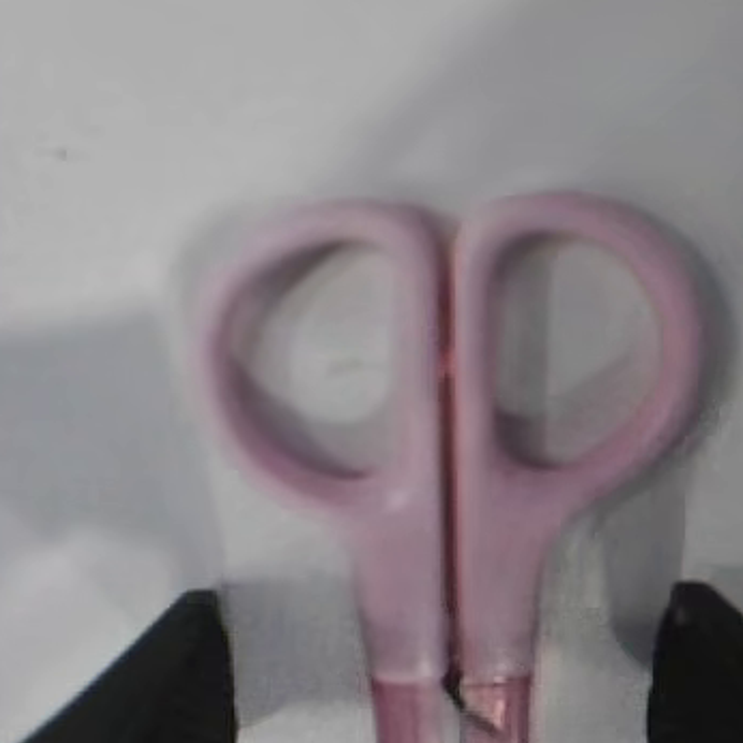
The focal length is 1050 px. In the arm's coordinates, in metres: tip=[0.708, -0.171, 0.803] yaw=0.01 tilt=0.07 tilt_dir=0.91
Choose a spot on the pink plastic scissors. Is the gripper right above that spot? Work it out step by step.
Pink plastic scissors: pixel (452, 458)
Going straight down, the gripper lands at: (439, 616)
Error right in the picture ≈ 0.001 m
Error up in the picture ≈ 0.019 m
Picture right, in the arm's axes = (cos(yaw), sin(yaw)) = (cos(0.01), sin(0.01)) = (1.000, 0.010)
Picture up, in the arm's axes = (-sin(yaw), cos(yaw)) = (-0.010, 1.000)
Move = error right × picture right + error up × picture up = 0.001 × (1.000, 0.010) + 0.019 × (-0.010, 1.000) = (0.001, 0.019) m
Target = tip + move = (0.708, -0.171) + (0.001, 0.019) = (0.709, -0.152) m
Distance to move = √(0.001² + 0.019²) = 0.019 m
Lined up (within 0.02 m)? 0.019 < 0.02, so yes
